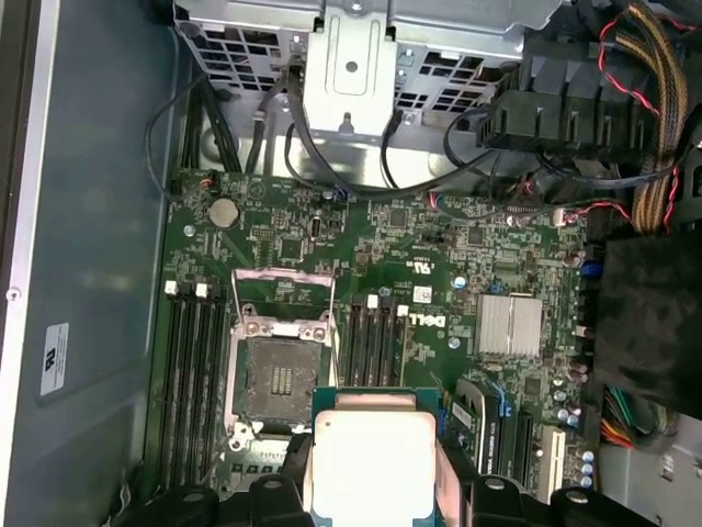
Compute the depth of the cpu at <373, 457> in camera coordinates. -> About 5.9 in
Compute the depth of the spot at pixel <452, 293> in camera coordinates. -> About 12.5 in
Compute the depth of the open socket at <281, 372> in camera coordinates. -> About 12.0 in
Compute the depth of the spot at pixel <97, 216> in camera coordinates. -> About 8.3 in
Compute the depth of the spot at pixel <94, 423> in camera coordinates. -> About 9.3 in
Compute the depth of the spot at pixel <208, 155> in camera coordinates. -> About 12.7 in
